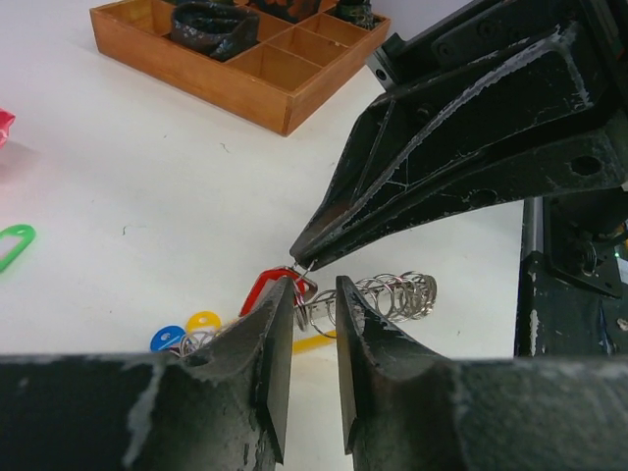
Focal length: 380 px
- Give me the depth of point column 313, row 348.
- 25.8 centimeters
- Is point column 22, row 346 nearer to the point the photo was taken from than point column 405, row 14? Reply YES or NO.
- YES
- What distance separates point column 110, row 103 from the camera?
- 39.2 centimeters
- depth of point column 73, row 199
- 29.9 centimeters
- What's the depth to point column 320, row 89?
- 44.7 centimeters
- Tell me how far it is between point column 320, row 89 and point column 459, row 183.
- 35.1 centimeters
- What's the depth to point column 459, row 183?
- 13.4 centimeters
